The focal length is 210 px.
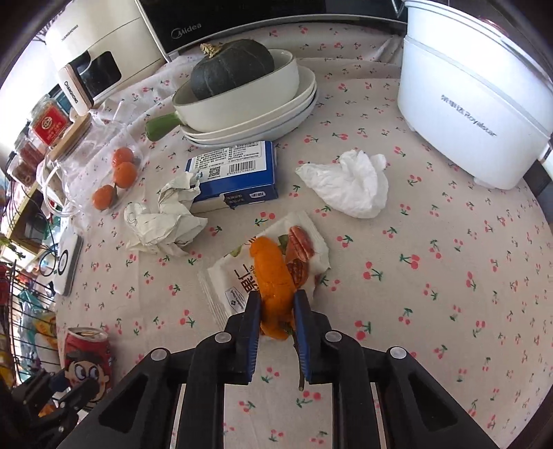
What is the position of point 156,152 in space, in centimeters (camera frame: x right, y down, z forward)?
(-17.9, -13.4, 25.7)

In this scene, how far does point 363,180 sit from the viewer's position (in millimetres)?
144

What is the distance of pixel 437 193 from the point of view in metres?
0.163

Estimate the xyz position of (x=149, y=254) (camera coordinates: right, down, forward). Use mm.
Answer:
(-130, 12, 188)

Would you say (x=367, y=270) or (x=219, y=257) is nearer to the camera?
(x=367, y=270)

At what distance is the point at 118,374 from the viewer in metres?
0.142

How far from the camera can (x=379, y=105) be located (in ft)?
0.748

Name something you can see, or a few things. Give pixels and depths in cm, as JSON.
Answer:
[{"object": "white tissue", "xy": [349, 186], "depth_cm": 14.4}, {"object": "snack wrapper", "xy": [235, 280], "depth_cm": 15.8}]

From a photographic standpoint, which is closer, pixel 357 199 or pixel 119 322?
pixel 357 199

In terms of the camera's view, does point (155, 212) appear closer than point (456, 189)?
No

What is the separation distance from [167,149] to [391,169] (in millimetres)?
285

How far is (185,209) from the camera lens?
0.507ft

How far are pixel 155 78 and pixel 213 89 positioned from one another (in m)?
0.170

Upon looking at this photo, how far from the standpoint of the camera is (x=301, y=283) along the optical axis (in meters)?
0.147

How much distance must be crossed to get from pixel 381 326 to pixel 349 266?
5.0 cm

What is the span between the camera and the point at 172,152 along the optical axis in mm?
246

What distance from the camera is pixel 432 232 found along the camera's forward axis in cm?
14.8

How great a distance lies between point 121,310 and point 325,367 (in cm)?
20.8
